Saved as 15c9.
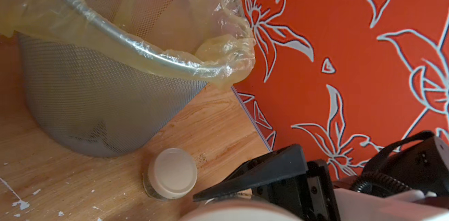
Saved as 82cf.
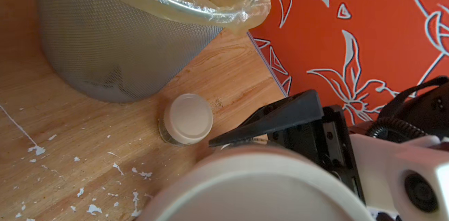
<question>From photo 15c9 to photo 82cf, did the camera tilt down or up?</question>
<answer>Down.</answer>
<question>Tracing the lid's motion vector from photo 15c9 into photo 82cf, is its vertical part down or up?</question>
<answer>Up.</answer>
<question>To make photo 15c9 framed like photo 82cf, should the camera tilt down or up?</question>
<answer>Down.</answer>
